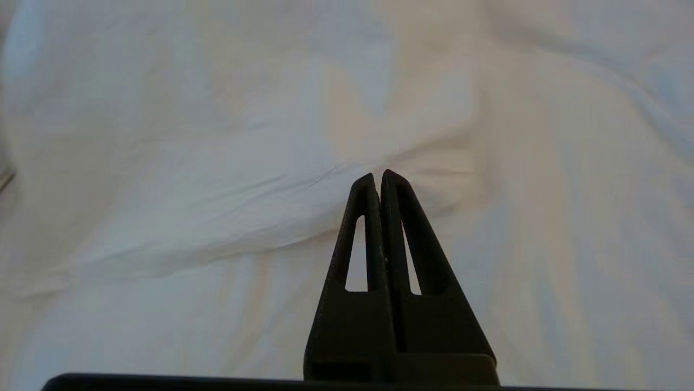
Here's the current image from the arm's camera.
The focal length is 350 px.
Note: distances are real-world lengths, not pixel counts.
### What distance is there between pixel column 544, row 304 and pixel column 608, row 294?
~0.032 metres

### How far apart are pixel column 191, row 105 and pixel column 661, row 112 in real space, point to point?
~0.299 metres

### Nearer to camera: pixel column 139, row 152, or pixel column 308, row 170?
pixel column 308, row 170

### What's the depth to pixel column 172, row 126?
~0.240 metres

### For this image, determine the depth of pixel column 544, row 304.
~0.190 metres

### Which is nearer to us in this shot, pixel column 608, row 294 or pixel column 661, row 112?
pixel column 608, row 294

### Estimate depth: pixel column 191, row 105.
~0.238 metres

